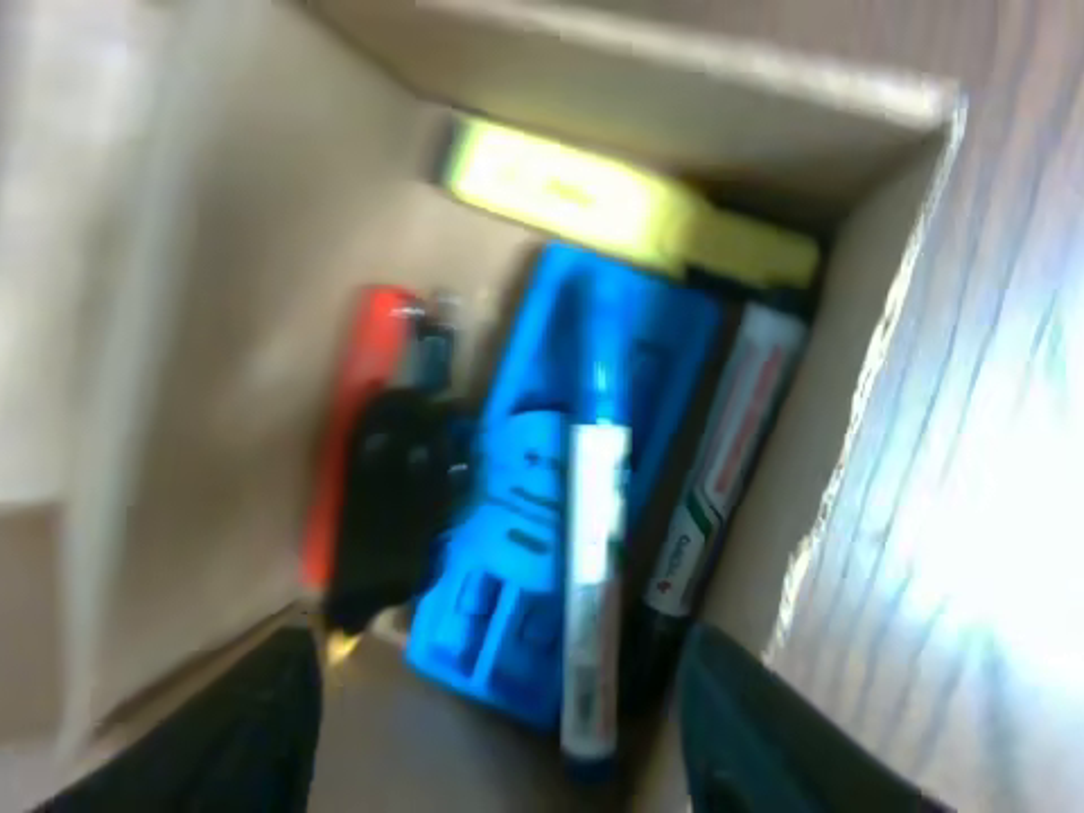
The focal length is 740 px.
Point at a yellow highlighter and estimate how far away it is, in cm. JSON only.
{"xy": [604, 193], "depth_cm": 21.2}
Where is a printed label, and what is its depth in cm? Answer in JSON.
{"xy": [726, 461], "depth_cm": 19.8}
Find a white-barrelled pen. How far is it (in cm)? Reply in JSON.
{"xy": [595, 574], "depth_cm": 20.1}
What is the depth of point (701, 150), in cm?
17.3
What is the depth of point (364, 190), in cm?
22.8
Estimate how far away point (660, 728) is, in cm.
20.9
